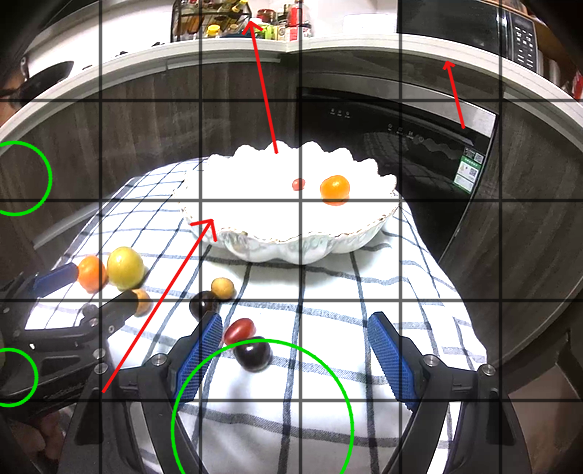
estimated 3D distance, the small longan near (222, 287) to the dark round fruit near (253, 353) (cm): 7
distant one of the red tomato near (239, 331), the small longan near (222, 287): small longan
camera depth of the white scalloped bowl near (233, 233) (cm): 17
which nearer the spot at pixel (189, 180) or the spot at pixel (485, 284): spot at pixel (189, 180)
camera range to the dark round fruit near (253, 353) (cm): 15
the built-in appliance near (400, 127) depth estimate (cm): 40
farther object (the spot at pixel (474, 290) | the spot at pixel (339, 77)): spot at pixel (339, 77)
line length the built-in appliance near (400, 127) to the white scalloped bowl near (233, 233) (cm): 45
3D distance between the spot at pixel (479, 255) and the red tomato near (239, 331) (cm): 48
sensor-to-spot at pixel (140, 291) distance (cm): 18
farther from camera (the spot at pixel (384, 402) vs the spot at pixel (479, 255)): spot at pixel (479, 255)
